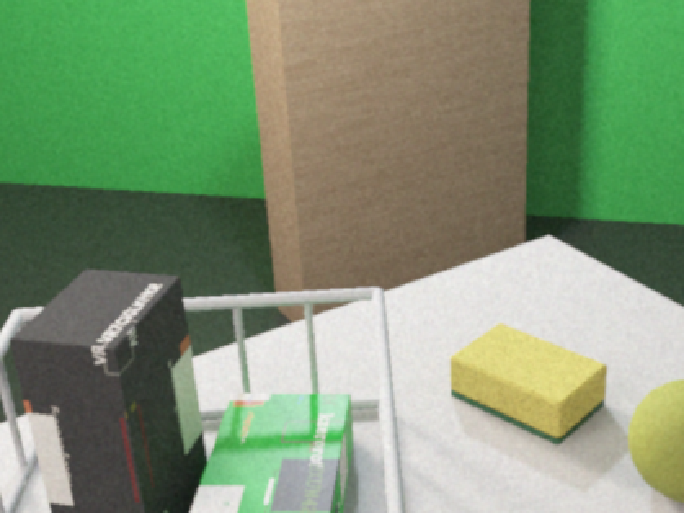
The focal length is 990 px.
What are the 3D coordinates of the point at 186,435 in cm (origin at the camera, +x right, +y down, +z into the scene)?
(-10.0, 11.7, 66.1)

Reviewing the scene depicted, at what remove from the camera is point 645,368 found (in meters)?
0.792

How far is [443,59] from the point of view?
252.9cm

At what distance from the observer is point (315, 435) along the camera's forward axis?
676mm

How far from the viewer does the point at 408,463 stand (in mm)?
709

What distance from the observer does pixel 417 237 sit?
2.706 metres

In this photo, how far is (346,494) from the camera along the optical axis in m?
0.685

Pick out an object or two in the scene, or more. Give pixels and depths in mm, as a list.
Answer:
- sponge (529, 383): 721 mm
- box (266, 512): 612 mm

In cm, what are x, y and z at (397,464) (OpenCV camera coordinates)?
(3.1, 11.3, 54.4)

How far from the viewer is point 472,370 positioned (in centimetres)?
74.7

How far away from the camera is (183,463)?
0.659 m
